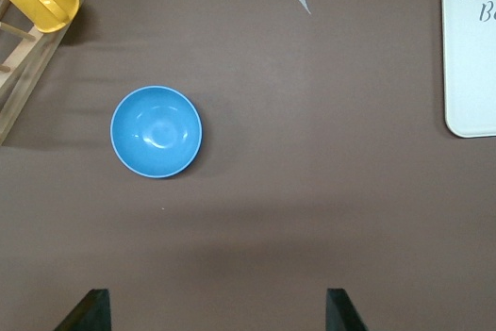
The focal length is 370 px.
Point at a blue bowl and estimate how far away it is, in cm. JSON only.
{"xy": [157, 125], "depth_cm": 56.9}
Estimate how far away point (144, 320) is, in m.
0.605
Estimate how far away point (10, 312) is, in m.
0.608
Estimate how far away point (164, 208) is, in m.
0.591
